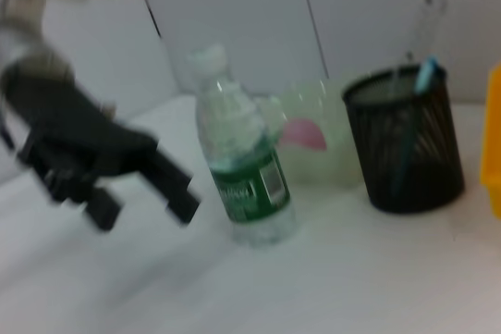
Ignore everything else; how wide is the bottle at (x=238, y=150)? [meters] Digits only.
0.056

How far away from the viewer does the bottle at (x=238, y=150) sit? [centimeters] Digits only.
45.6

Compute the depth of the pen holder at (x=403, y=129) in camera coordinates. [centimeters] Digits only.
42.9

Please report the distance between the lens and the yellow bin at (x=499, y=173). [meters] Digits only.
0.359

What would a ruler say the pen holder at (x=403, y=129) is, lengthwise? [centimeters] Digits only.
12.2

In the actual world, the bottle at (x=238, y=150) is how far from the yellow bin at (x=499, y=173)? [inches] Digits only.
7.5

